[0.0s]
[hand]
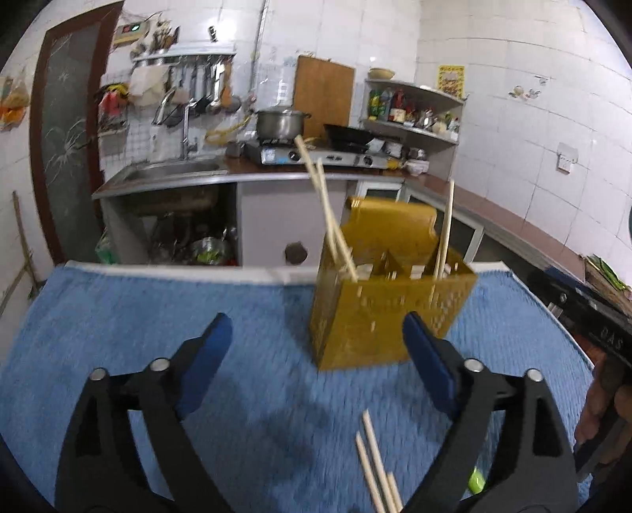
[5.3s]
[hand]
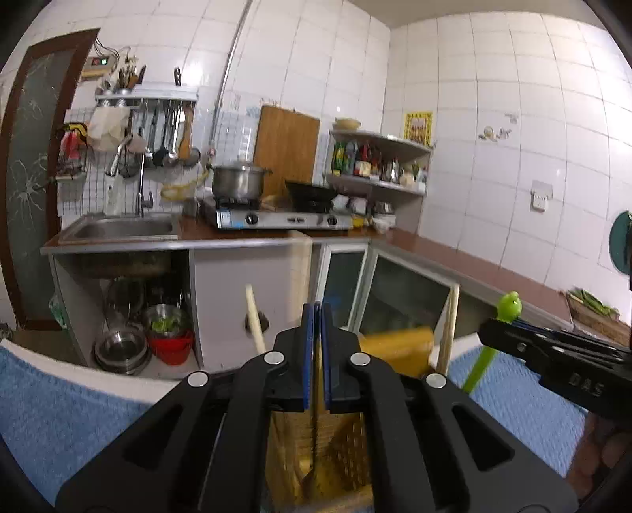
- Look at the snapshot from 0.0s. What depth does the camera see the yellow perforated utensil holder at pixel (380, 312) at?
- 20.2 cm
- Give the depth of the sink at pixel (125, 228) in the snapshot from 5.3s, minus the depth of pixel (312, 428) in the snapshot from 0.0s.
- 59.6 cm
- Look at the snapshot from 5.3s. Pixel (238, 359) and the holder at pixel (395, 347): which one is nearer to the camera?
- The holder at pixel (395, 347)
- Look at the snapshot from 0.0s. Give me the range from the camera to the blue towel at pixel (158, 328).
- 24.6 cm
